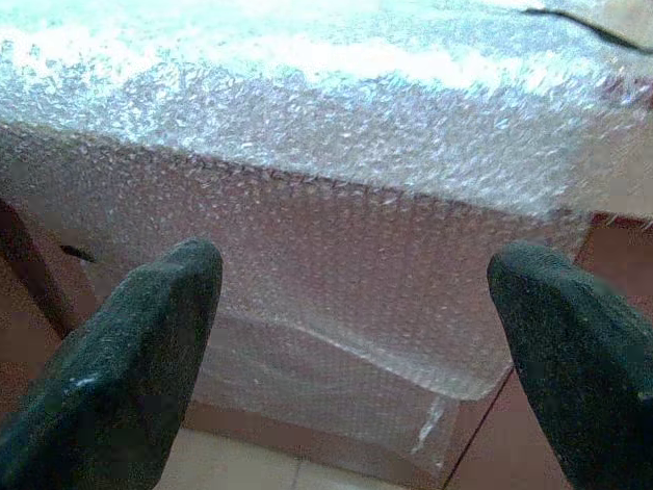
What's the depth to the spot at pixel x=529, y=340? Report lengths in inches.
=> about 3.3 inches
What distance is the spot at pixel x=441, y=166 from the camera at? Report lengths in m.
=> about 0.223 meters
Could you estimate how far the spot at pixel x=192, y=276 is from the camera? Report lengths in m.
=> about 0.083 meters
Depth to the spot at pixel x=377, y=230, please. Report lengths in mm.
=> about 269 millimeters
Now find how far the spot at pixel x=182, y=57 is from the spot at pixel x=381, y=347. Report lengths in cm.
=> about 27.7 centimeters
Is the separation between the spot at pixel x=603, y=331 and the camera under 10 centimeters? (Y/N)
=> Y
